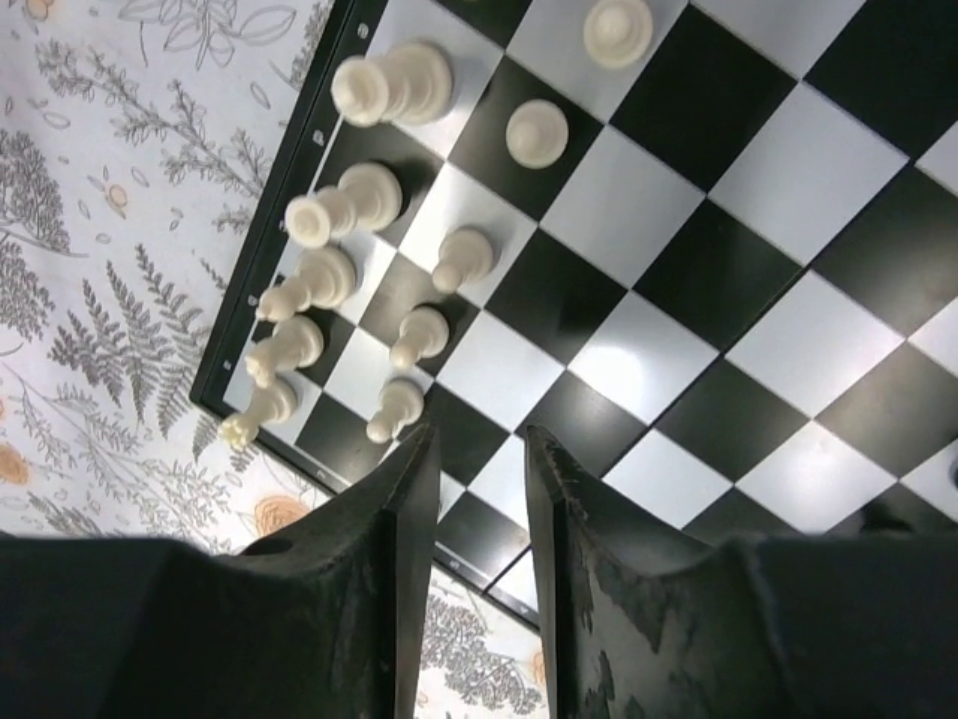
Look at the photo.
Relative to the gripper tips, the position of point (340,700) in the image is lower.
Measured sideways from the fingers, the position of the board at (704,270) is 6 cm to the right.
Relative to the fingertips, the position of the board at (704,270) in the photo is higher.
